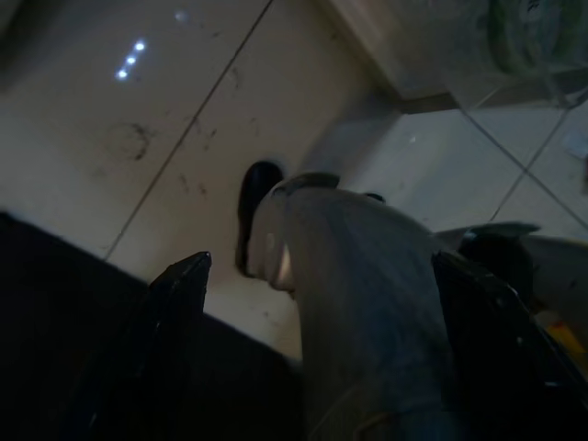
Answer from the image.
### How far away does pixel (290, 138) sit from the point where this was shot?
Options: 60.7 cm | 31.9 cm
60.7 cm

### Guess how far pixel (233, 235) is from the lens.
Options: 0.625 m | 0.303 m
0.625 m

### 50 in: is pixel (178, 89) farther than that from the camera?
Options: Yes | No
No

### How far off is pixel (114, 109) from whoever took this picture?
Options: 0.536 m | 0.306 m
0.536 m

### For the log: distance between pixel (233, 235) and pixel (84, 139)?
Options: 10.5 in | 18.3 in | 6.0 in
10.5 in

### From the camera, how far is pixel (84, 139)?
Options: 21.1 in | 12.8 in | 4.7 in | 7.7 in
21.1 in

